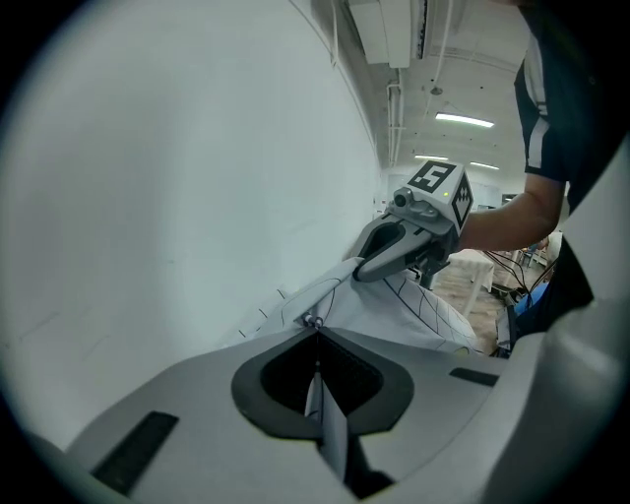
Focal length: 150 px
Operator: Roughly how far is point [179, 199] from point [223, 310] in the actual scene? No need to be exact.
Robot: Close to 24 centimetres.
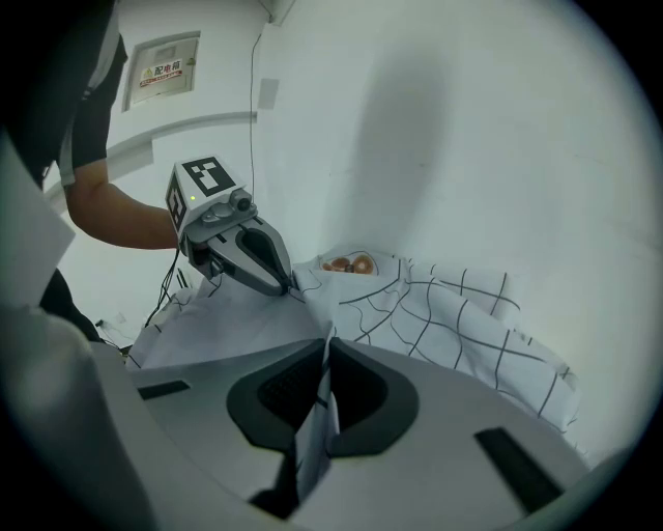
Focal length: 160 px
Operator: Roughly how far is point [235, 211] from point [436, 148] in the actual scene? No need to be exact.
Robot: Close to 35 centimetres.
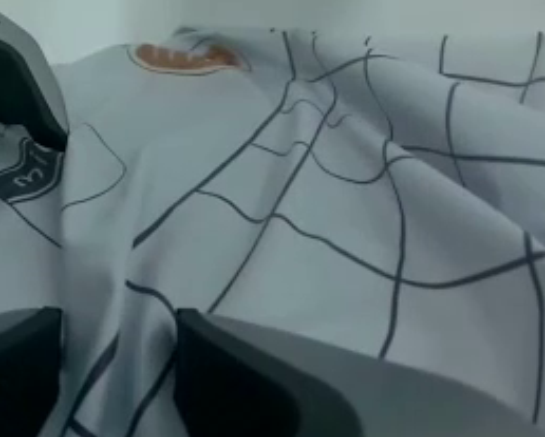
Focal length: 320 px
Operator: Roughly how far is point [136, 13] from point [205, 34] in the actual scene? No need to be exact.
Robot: Close to 18 centimetres.
